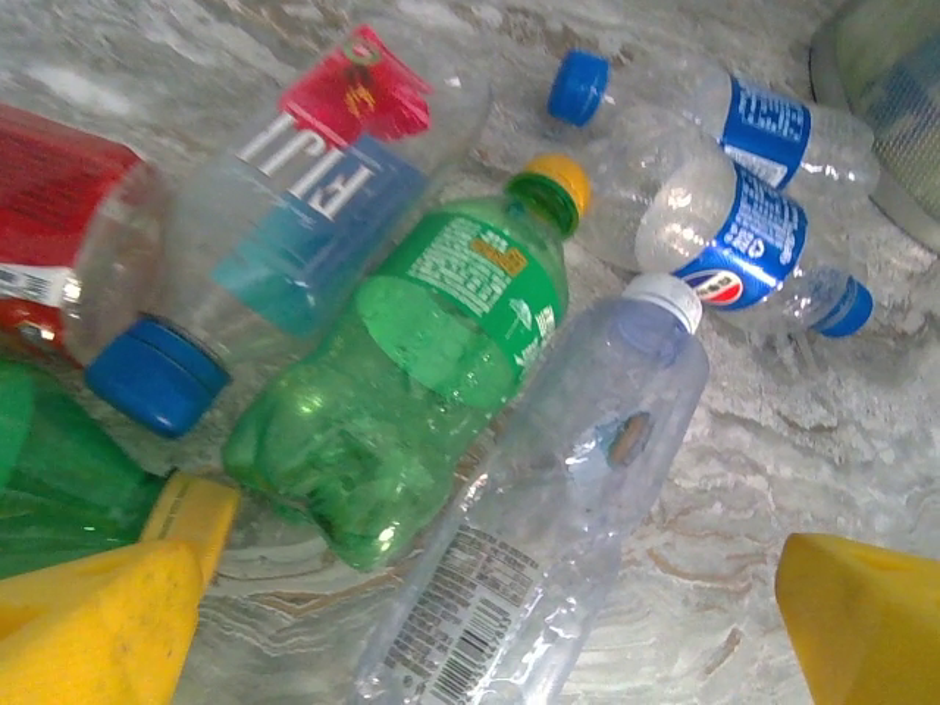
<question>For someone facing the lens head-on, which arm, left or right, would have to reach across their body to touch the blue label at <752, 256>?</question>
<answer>right</answer>
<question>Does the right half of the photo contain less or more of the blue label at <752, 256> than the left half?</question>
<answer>more</answer>
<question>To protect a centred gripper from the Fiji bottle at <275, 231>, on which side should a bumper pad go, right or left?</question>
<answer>left</answer>
